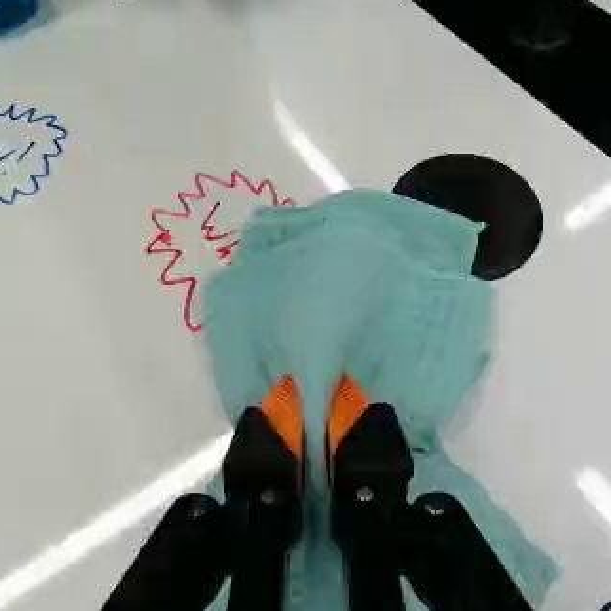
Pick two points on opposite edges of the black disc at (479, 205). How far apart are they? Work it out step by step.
Actual size ≈ 8.7 cm
Endpoints: (432, 157), (530, 257)
Apparent size = √((530 - 432)² + (257 - 157)²) = 140 px
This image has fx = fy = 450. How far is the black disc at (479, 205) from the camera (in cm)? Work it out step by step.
Depth = focal length · actual size / apparent size = 450 · 8.7 / 140 = 28.0 cm
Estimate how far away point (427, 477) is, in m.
0.189
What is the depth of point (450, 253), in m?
0.239
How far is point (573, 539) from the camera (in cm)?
20.3
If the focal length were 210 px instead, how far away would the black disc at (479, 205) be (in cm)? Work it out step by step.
Depth = focal length · actual size / apparent size = 210 · 8.7 / 140 = 13.0 cm
